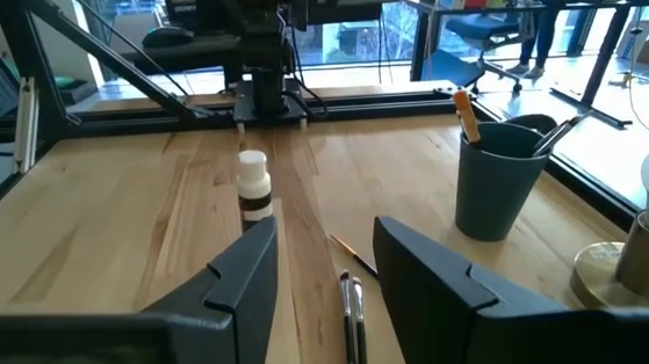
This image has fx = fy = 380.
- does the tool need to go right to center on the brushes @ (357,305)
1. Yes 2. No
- 1
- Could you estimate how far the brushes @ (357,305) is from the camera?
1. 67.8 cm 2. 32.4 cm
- 2
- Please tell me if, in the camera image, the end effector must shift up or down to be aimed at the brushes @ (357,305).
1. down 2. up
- 1
